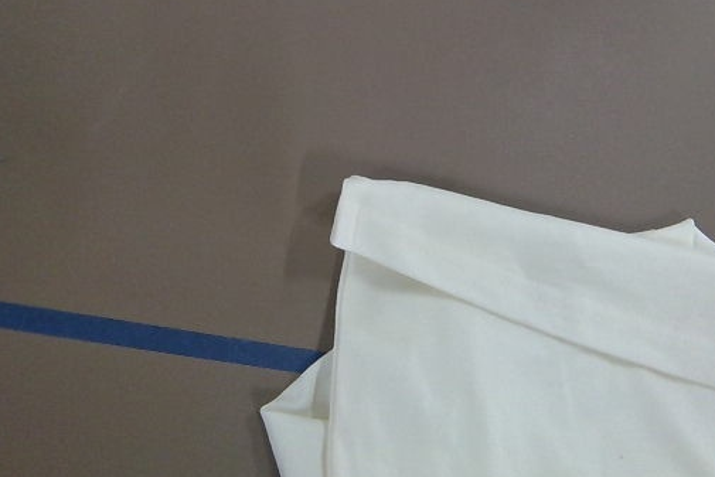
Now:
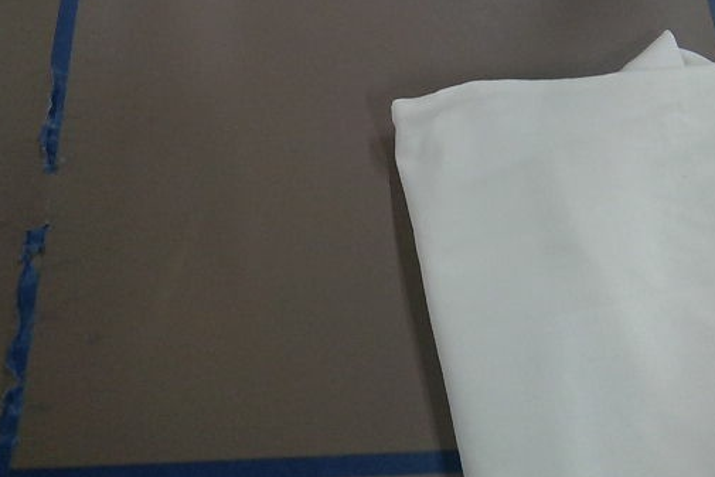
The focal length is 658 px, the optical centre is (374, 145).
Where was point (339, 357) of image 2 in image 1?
[275, 238]
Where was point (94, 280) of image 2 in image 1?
[15, 96]
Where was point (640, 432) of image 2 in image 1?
[580, 382]
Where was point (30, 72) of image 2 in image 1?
out of view
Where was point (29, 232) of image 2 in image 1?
out of view
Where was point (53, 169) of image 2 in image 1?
out of view
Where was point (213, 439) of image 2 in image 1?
[118, 296]
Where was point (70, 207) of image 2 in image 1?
[1, 7]
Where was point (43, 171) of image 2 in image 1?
out of view
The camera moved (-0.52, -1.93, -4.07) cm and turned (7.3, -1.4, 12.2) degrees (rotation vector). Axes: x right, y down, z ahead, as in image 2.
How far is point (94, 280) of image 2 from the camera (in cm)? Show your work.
Same point in image 1: (15, 96)
Lens distortion: small
With the camera's turn undone = (15, 96) rotated by (-7.3, 1.4, -12.2) degrees = (40, 254)
Shift in x = 40 − 94 = -54 px
Pixels from centre = 40 − 374 = -334 px
Depth = (focal length × move right − pixels from centre × move ahead) / shift = (658 × (-0.52) − (-334) × (-4.07)) / (-54) = (-342.16 − 1359.38) / (-54) = -1701.54 / (-54) = 31.5 cm
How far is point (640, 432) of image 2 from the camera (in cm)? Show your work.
Same point in image 1: (580, 382)
Lens distortion: small
With the camera's turn undone = (580, 382) rotated by (-7.3, 1.4, -12.2) degrees = (667, 429)
Shift in x = 667 − 640 = 27 px
Pixels from centre = 667 − 374 = 293 px
Depth = (focal length × move right − pixels from centre × move ahead) / shift = (658 × (-0.52) − 293 × (-4.07)) / 27 = (-342.16 − (-1192.51)) / 27 = 850.35 / 27 = 31.5 cm
